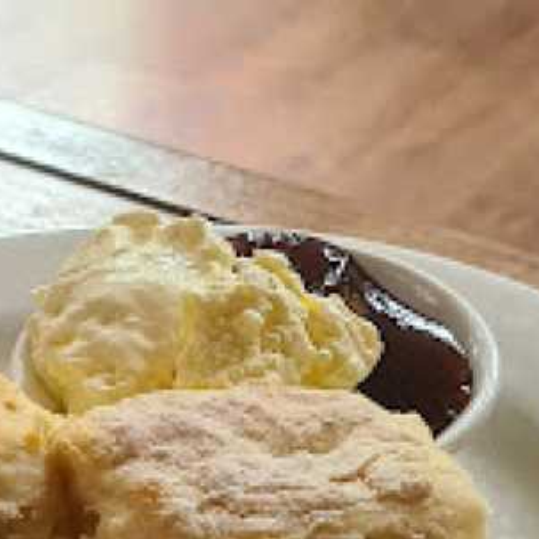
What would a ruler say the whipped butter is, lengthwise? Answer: approximately 2.7 inches
